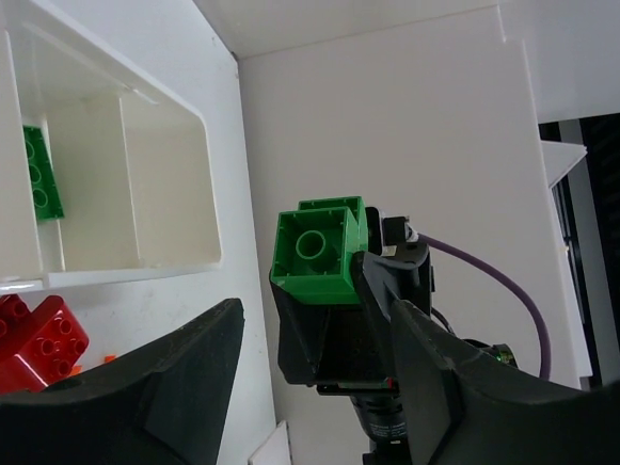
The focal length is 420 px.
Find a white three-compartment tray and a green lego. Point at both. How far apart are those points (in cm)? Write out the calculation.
White three-compartment tray: at (107, 173), depth ≈ 29.5 cm
Green lego: at (45, 194), depth ≈ 28.1 cm
Difference across the image ≈ 3.9 cm
Depth difference = 29.5 - 28.1 = 1.4 cm
Distance = √(difference across the image² + depth difference²) = √(3.9² + 1.4²) = 4.1 cm
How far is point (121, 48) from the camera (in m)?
0.425
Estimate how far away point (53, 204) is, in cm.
28.8
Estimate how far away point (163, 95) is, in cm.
31.6
